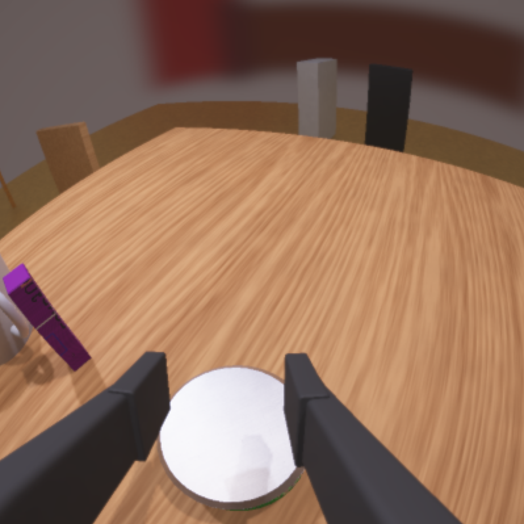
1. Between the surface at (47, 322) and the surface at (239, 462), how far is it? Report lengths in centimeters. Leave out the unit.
16
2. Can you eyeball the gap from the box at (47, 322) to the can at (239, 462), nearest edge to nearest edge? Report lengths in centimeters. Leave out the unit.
10
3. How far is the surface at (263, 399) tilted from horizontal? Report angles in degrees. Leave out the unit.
0
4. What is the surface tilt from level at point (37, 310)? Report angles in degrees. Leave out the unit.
90
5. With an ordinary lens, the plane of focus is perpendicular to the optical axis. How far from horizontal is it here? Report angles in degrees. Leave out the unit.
48
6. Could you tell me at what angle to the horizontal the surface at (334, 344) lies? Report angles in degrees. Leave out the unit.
0
